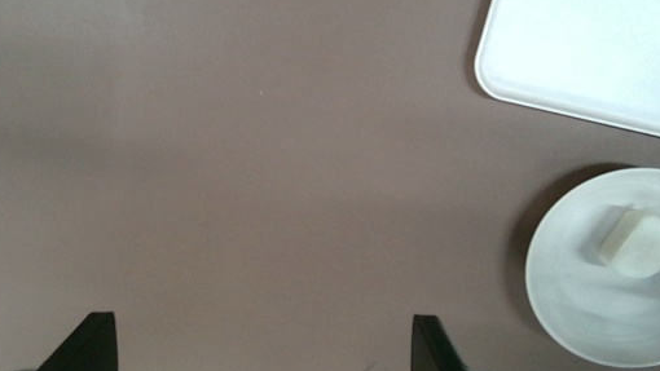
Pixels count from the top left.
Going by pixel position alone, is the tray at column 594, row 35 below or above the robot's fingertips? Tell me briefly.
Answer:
In the image, the tray at column 594, row 35 is above the robot's fingertips.
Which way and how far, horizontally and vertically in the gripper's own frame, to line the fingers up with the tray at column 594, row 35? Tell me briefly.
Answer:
Go 285mm to the right and 145mm up.
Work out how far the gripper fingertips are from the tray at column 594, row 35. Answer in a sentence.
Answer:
Right now, the tray at column 594, row 35 is 443mm from the gripper tips.
